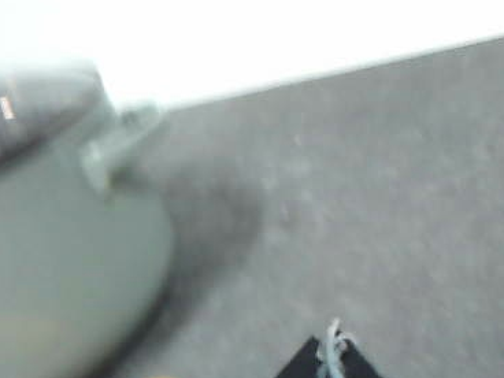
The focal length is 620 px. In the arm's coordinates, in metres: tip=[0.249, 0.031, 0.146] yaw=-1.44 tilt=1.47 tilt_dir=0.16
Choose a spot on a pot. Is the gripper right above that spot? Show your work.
Pot: at (23, 260)
Spot straight below the gripper: below the image
Error right in the image ≈ -0.161 m
Error up in the image ≈ 0.153 m
Image right, in the arm's axes = (cos(yaw), sin(yaw)) = (cos(-1.44), sin(-1.44)) = (0.130, -0.991)
Image up, in the arm's axes = (-sin(yaw), cos(yaw)) = (0.991, 0.130)
Move = error right × image right + error up × image up = -0.161 × (0.130, -0.991) + 0.153 × (0.991, 0.130) = (0.131, 0.179) m
New position = tip + move = (0.249, 0.031) + (0.131, 0.179) = (0.380, 0.210) m
Length of the move = √(0.131² + 0.179²) = 0.222 m
Lined up (within 0.02 m)? 0.222 ≥ 0.02, so no
